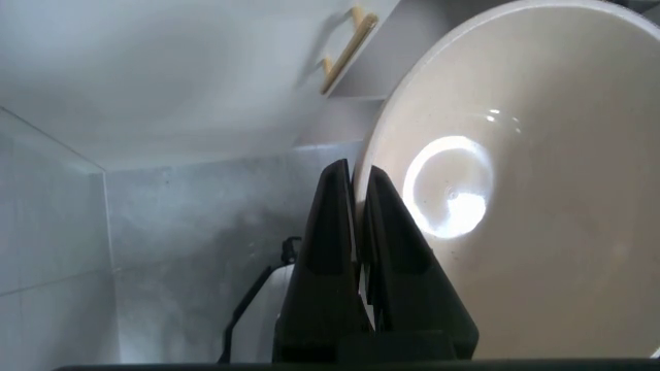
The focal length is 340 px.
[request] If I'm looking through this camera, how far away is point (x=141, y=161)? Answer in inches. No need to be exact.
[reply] Looks like 27 in.
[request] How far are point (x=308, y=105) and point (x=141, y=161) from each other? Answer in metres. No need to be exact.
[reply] Straight line: 0.40 m.
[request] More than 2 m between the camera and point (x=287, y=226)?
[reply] no
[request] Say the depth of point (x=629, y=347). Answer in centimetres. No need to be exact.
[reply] Around 13 cm.
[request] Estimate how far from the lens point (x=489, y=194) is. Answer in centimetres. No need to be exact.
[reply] It's roughly 17 cm from the lens.
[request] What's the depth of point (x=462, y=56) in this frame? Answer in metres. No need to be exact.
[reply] Its depth is about 0.13 m.
